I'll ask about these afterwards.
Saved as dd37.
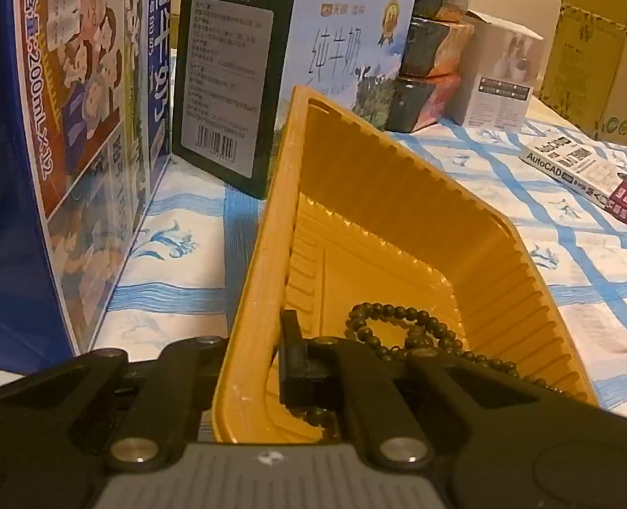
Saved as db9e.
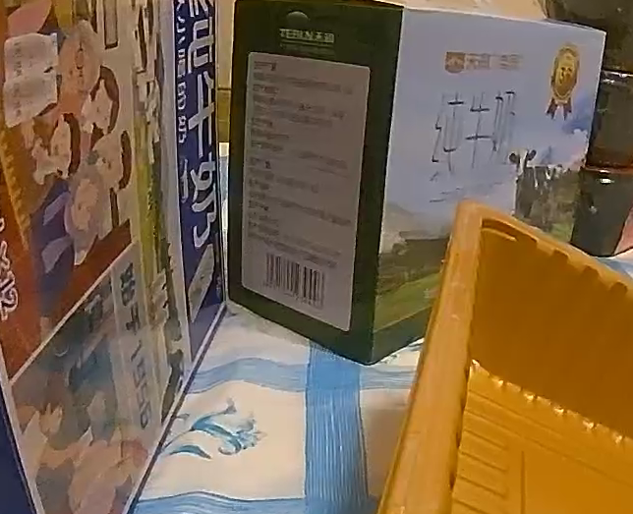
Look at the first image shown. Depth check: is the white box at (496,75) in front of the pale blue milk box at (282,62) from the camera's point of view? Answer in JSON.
{"result": false}
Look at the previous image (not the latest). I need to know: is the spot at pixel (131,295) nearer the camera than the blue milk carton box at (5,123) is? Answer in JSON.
{"result": false}
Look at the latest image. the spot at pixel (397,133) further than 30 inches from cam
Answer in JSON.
{"result": false}
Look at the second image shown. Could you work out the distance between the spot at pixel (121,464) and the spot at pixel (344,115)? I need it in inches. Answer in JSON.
{"result_in": 8.3}
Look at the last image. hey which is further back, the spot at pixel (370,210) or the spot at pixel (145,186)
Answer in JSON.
{"result": "spot at pixel (370,210)"}
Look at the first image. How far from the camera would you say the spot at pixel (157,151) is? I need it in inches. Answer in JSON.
{"result_in": 14.8}
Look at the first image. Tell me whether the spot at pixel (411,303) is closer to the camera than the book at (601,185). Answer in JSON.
{"result": true}
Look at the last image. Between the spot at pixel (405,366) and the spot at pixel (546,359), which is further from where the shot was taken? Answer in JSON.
{"result": "spot at pixel (405,366)"}
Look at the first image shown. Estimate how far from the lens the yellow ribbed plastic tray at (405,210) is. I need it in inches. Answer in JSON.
{"result_in": 13.3}
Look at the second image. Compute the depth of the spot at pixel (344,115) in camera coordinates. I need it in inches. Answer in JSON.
{"result_in": 15.2}
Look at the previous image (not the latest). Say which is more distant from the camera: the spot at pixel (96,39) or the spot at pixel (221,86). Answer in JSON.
{"result": "spot at pixel (221,86)"}
